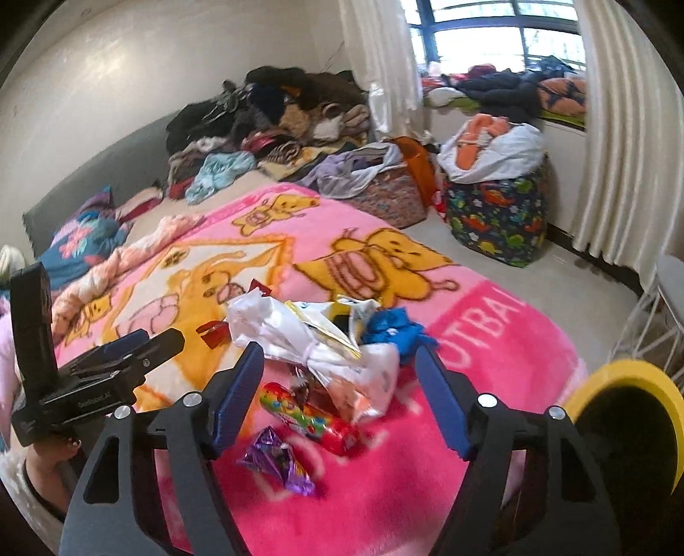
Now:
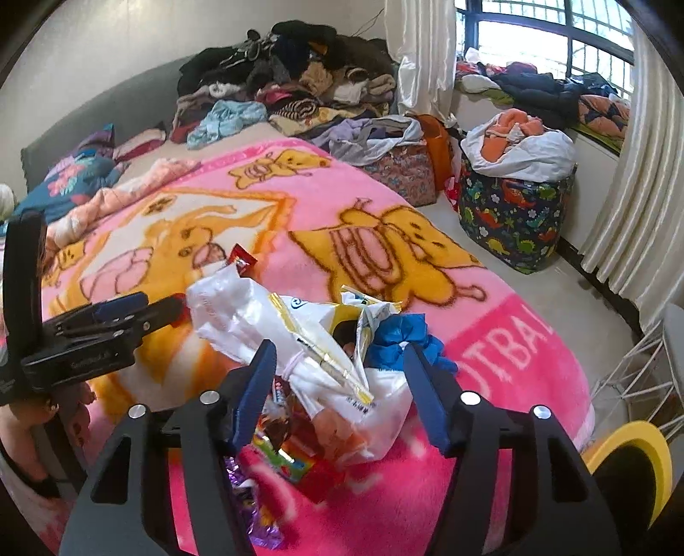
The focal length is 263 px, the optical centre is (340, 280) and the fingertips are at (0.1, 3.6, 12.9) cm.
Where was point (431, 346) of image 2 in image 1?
[411, 327]
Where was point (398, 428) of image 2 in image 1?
[390, 385]
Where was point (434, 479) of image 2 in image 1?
[432, 430]
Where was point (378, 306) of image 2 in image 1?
[364, 303]
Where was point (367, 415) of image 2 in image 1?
[363, 375]
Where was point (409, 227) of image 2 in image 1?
[389, 244]
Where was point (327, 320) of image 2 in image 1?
[326, 313]
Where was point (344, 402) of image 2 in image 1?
[347, 370]
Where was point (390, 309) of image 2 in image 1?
[375, 305]
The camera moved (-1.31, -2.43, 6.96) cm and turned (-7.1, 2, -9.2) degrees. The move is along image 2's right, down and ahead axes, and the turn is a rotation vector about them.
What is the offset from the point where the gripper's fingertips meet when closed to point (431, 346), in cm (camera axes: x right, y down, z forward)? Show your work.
In image 1: (411, 327)
Lens distortion: small
Without the rotation = (411, 327) rotated by (7.1, -2, 9.2) degrees = (395, 304)
Disparity in y = 304 - 346 = -42 px
Pixels from centre = 304 - 280 = 24 px
Depth = (focal length * move down - pixels from centre * move ahead) / disparity = (263 * (-2.43) - 24 * 6.96) / (-42) = (-639.09 - 167.04) / (-42) = -806.13 / (-42) = 19.2 cm
Right of the camera ~ 7.1 cm
Down from the camera ~ 5.1 cm
Offset = (right, down, depth) - fingertips = (7.1, 5.1, 19.2) - (0.1, 3.6, 12.9) = (7.0, 1.5, 6.3) cm
Between the fingers? no
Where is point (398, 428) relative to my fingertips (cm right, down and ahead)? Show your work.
In image 1: (390, 385)
Lens distortion: too large to triangulate
Depth by eye ~ 13.2 cm
Right of the camera ~ 3.4 cm
Down from the camera ~ 8.5 cm
Offset = (right, down, depth) - fingertips = (3.4, 8.5, 13.2) - (0.1, 3.6, 12.9) = (3.3, 4.9, 0.3) cm
Between the fingers? no
